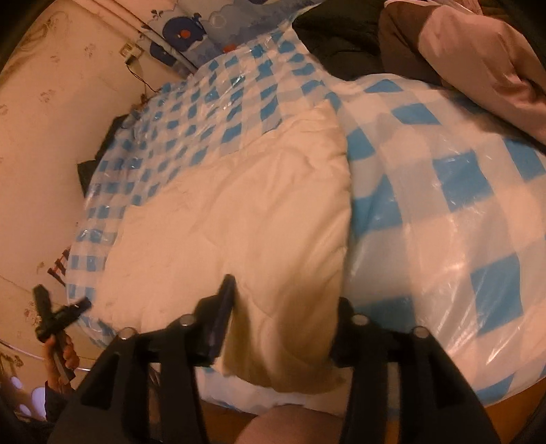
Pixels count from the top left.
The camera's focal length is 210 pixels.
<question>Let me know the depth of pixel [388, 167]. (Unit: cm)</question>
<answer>Its depth is about 18.6 centimeters.</answer>
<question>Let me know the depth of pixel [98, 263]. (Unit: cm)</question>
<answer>Its depth is about 53.5 centimeters.</answer>
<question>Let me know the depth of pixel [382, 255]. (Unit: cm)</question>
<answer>Its depth is about 15.9 centimeters.</answer>
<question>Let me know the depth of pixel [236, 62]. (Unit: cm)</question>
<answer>Its depth is about 60.3 centimeters.</answer>
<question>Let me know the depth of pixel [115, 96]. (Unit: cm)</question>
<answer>Its depth is about 95.3 centimeters.</answer>
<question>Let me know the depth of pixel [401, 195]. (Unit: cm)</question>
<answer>Its depth is about 16.8 centimeters.</answer>
